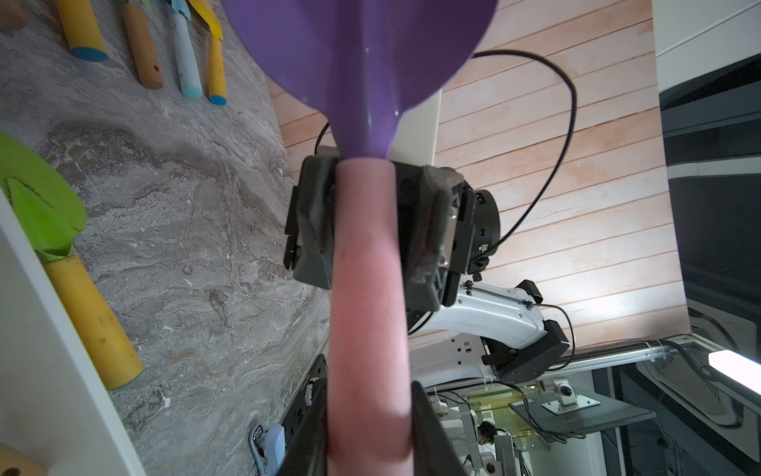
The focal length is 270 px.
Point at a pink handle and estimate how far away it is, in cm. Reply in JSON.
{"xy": [368, 382], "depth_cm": 7.5}
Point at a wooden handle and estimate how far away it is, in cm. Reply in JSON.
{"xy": [136, 18], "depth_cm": 29.1}
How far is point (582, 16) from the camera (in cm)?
60.1
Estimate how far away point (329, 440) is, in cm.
7.3
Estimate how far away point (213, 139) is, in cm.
41.0
